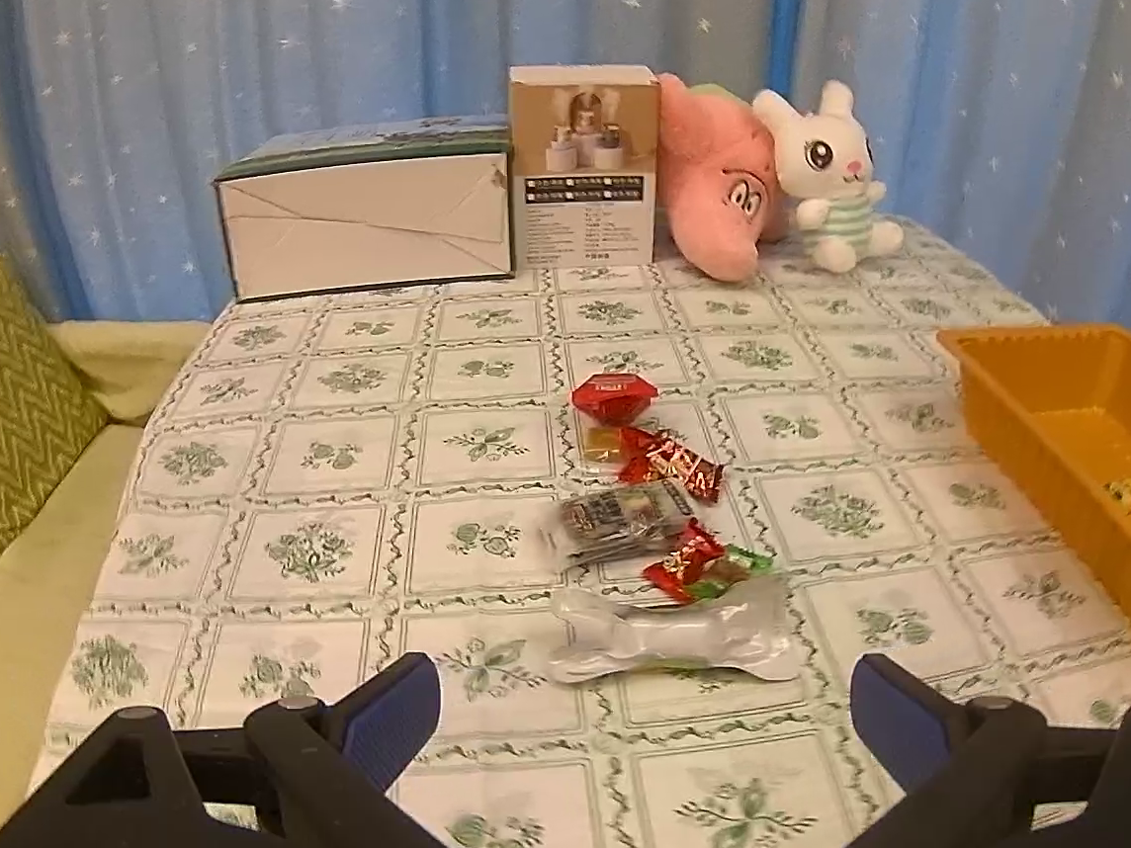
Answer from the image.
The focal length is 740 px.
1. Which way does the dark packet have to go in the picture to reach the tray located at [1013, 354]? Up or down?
up
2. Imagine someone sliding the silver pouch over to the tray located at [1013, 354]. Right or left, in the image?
right
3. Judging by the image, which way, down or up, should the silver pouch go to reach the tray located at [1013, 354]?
up
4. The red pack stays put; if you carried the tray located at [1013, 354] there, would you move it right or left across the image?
left
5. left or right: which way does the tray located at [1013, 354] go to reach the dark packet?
left
